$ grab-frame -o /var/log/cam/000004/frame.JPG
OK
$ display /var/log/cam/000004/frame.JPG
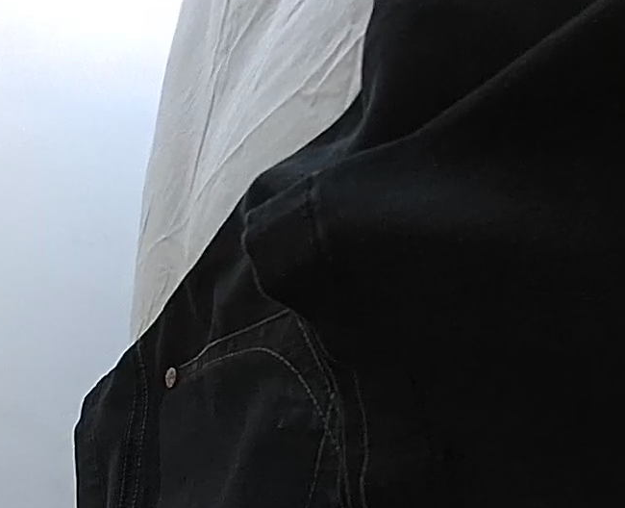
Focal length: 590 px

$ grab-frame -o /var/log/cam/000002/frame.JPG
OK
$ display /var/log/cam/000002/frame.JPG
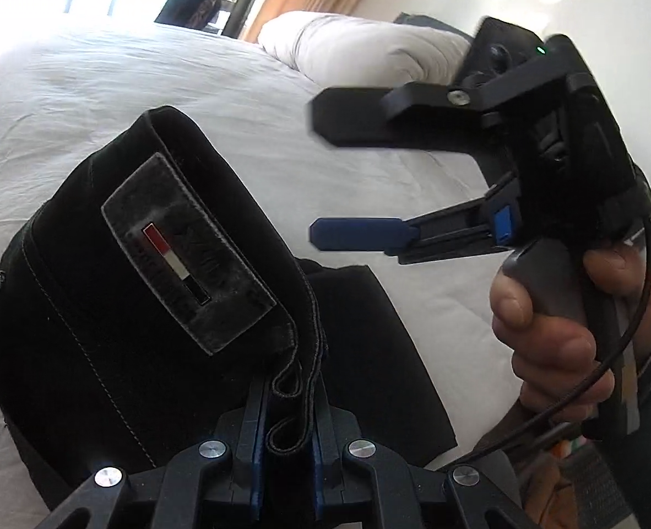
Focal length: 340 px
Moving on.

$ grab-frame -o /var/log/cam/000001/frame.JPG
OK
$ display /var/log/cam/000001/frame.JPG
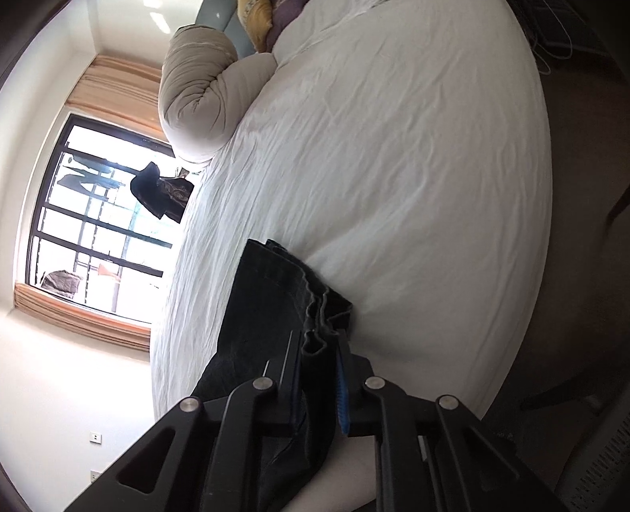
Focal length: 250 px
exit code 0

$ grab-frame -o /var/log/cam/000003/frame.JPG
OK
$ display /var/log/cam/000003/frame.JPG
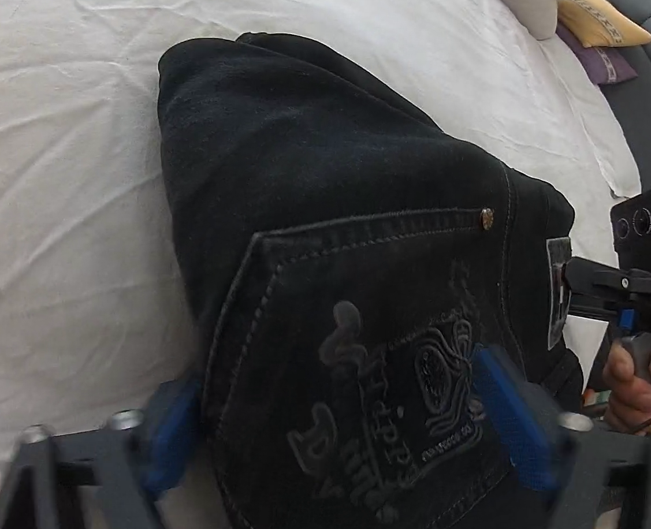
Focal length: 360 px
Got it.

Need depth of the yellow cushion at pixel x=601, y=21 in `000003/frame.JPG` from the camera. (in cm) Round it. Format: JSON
{"estimate_cm": 89}

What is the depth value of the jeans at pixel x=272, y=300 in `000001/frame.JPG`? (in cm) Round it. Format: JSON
{"estimate_cm": 19}

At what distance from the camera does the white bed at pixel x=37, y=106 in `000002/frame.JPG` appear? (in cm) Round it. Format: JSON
{"estimate_cm": 39}

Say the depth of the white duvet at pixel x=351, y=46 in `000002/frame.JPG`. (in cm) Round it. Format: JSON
{"estimate_cm": 100}

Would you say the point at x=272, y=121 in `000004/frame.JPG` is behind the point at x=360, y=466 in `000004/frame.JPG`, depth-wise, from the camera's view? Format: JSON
{"estimate": true}

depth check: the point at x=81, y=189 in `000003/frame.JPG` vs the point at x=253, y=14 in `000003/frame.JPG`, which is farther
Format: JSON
{"estimate": "point at x=253, y=14 in `000003/frame.JPG`"}

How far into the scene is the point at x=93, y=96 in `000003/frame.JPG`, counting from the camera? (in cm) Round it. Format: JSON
{"estimate_cm": 11}

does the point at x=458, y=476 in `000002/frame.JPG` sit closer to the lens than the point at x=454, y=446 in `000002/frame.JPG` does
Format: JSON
{"estimate": true}

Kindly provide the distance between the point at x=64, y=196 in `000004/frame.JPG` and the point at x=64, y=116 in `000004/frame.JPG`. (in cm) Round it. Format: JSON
{"estimate_cm": 25}

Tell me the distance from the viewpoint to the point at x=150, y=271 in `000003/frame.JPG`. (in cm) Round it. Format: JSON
{"estimate_cm": 11}

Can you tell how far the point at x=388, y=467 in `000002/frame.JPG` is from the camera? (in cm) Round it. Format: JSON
{"estimate_cm": 7}

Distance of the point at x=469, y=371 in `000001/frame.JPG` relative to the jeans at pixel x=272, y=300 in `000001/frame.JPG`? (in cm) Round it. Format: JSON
{"estimate_cm": 15}

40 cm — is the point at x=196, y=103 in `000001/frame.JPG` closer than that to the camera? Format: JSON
{"estimate": false}

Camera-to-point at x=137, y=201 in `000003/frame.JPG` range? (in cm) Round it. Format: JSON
{"estimate_cm": 11}

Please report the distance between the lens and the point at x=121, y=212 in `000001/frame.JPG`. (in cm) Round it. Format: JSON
{"estimate_cm": 222}

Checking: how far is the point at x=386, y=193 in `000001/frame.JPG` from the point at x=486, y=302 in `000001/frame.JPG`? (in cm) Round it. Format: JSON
{"estimate_cm": 9}

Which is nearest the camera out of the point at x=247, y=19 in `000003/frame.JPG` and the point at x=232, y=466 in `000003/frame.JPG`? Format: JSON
{"estimate": "point at x=232, y=466 in `000003/frame.JPG`"}

